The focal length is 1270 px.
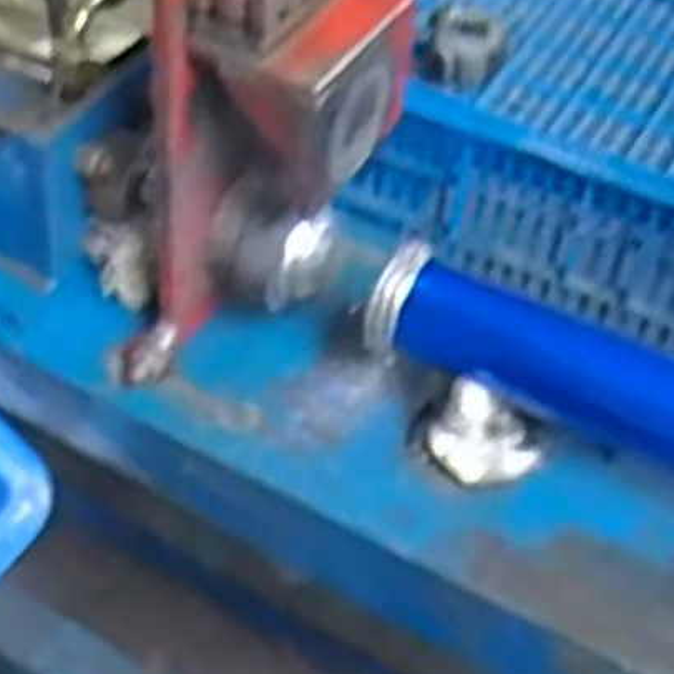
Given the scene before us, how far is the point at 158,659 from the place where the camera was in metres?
1.093

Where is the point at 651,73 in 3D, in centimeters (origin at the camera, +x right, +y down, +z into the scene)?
(26.8, -22.5, 110.1)

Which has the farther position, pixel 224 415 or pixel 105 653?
pixel 105 653

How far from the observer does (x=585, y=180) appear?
102.9 centimetres

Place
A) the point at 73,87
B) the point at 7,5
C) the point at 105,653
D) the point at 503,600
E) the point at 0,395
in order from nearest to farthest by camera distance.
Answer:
the point at 503,600, the point at 73,87, the point at 0,395, the point at 105,653, the point at 7,5

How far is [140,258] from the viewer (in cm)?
67.1

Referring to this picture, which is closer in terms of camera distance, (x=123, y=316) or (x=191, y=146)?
(x=191, y=146)

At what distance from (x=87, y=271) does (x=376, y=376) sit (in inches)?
6.66

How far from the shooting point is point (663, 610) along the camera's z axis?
1.923ft

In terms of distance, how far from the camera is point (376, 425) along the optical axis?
64.7cm

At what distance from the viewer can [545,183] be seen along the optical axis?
41.13 inches

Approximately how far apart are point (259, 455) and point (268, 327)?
84 mm

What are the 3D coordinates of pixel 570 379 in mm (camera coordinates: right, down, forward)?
(119, 21, 664)

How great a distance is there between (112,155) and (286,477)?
0.186 m

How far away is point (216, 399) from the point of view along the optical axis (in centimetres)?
64.6

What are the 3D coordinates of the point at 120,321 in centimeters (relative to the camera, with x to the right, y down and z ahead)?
(-11.8, -0.9, 68.9)

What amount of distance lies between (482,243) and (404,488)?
1.729 ft

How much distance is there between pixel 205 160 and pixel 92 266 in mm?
120

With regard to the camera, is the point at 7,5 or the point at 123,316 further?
the point at 7,5

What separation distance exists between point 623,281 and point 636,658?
1.806ft

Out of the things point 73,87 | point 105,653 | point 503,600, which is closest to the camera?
point 503,600

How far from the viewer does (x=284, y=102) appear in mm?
532

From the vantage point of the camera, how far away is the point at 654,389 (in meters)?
0.652
